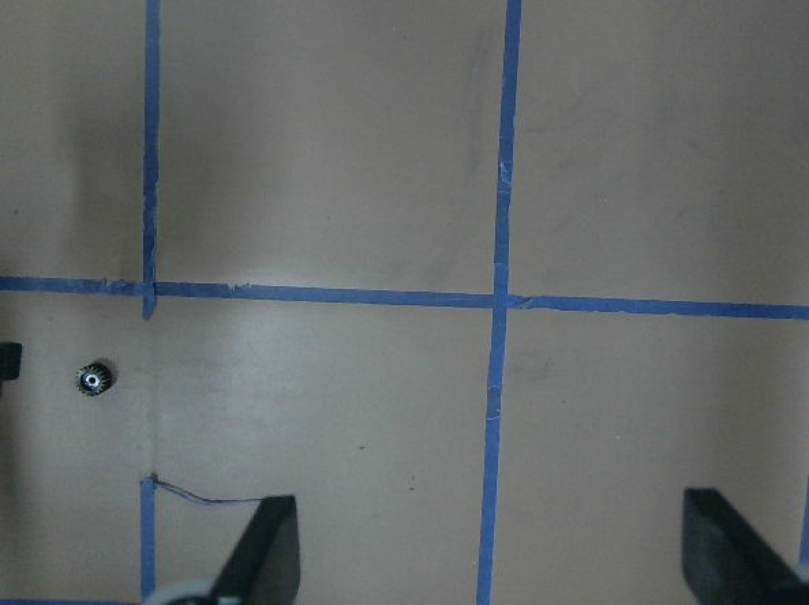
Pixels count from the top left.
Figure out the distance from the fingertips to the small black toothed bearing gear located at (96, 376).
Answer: 379 millimeters.
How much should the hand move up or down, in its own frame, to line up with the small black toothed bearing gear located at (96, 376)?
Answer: 43 millimeters down.
